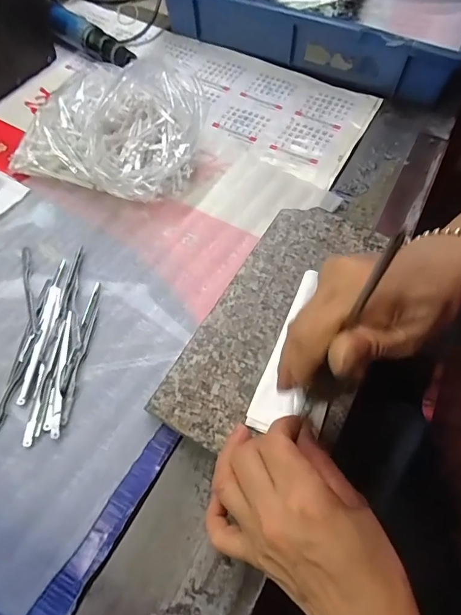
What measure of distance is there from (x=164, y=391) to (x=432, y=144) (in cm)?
42.2

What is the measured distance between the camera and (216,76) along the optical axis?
0.530 meters

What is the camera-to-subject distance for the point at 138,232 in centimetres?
40.0

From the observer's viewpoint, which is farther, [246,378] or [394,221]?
[394,221]

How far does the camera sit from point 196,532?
280 millimetres

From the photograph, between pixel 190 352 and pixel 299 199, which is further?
pixel 299 199

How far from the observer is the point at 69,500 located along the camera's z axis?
288mm

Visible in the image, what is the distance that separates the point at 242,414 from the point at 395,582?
129mm

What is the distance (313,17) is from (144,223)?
13.24 inches

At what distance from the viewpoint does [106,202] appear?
427mm

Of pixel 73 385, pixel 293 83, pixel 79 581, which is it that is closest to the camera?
pixel 79 581

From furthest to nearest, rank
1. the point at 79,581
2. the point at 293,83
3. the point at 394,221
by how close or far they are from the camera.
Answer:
the point at 293,83, the point at 394,221, the point at 79,581

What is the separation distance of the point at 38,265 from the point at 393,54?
46.9cm

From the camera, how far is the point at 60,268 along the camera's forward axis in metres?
0.376

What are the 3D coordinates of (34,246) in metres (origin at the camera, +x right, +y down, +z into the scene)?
(-0.203, -0.064, 0.396)

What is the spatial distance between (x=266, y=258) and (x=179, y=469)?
0.190 meters

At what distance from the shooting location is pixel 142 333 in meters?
0.350

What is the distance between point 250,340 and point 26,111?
439 mm

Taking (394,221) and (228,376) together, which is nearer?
(228,376)

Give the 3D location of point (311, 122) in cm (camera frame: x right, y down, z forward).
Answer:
(10.3, -23.8, 47.8)

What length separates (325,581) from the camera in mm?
197

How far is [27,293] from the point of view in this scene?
1.198 feet

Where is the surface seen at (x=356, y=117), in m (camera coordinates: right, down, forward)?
(0.163, -0.245, 0.480)
